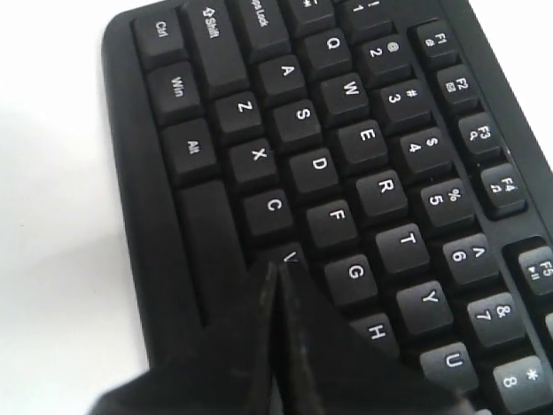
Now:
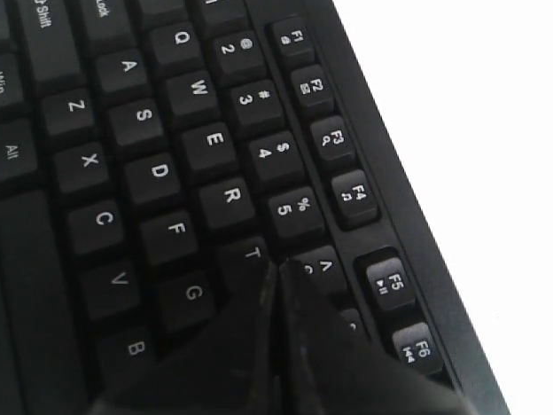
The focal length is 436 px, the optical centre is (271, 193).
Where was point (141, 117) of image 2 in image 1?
[301, 116]
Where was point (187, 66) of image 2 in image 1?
[338, 69]
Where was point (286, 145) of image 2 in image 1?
[435, 140]
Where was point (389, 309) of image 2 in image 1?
[542, 294]
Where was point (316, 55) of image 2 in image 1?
[458, 55]
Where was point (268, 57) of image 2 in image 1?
[411, 58]
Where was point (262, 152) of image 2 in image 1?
[412, 146]
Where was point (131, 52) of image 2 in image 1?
[289, 58]
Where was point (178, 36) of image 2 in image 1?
[330, 42]
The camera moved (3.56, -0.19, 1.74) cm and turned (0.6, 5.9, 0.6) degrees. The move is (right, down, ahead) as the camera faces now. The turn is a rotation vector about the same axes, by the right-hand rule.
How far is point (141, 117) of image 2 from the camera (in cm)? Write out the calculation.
Match in image 1: (301, 116)
Lens distortion: small
Corrected for the turn = (301, 116) rotated by (-0.6, -5.9, -0.6) degrees = (255, 121)
Disparity in x = 255 - 141 = 114 px
Pixels from centre = 255 - 271 = -16 px
Depth = (focal length * move right - pixels from centre * move ahead) / disparity = (436 * 3.56 - (-16) * 1.74) / 114 = (1552.16 - (-27.84)) / 114 = 1580 / 114 = 13.9 cm
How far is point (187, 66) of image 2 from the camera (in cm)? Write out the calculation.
Match in image 1: (338, 69)
Lens distortion: small
Corrected for the turn = (338, 69) rotated by (-0.6, -5.9, -0.6) degrees = (291, 75)
Disparity in x = 291 - 187 = 104 px
Pixels from centre = 291 - 271 = 20 px
Depth = (focal length * move right - pixels from centre * move ahead) / disparity = (436 * 3.56 - 20 * 1.74) / 104 = (1552.16 - 34.8) / 104 = 1517.36 / 104 = 14.6 cm
